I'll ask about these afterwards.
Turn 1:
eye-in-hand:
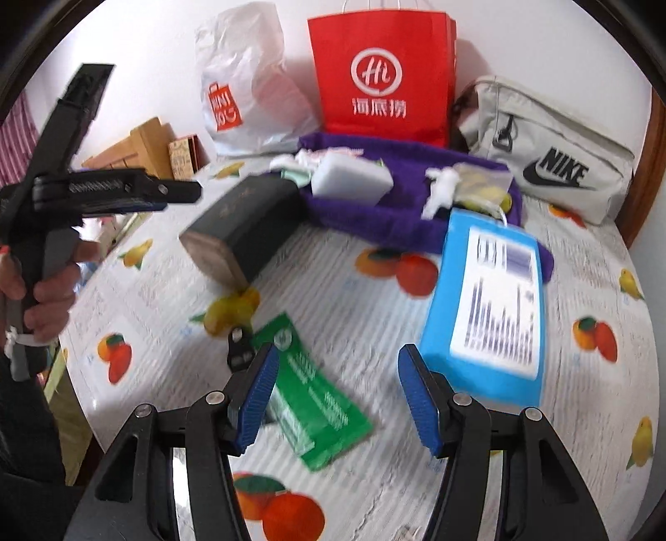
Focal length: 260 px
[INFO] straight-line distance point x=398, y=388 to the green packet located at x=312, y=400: 63 mm
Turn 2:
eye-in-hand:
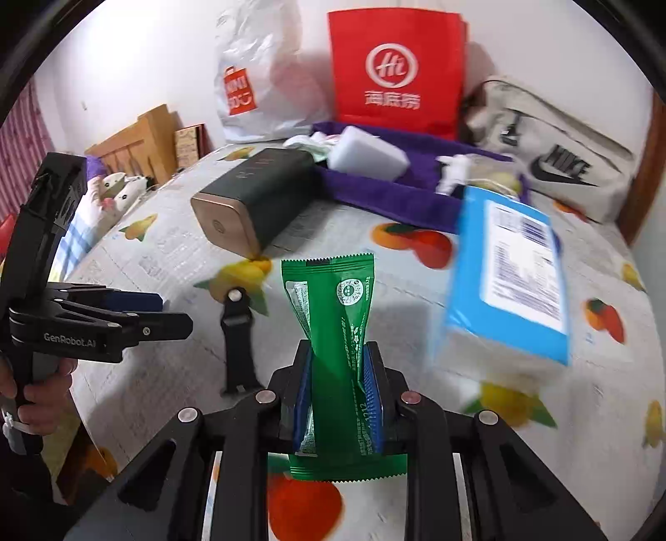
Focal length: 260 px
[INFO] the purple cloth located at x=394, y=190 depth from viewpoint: 243 mm
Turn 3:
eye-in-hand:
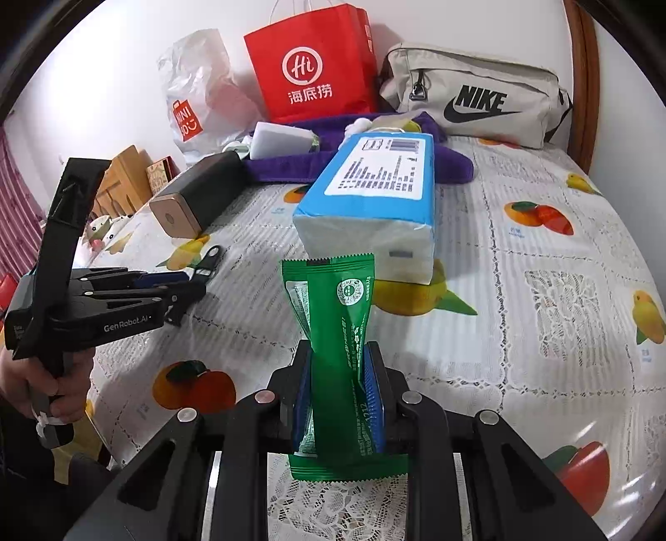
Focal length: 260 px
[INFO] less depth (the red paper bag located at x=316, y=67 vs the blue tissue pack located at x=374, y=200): the blue tissue pack
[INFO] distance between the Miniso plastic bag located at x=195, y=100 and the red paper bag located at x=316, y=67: 255 mm
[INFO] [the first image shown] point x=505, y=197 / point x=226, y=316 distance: 324 mm
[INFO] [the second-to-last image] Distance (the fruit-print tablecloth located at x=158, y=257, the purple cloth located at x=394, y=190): 277 mm
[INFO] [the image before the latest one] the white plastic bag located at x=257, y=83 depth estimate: 333 mm
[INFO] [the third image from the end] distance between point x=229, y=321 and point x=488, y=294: 218 mm
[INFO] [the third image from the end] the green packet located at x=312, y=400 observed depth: 168 mm
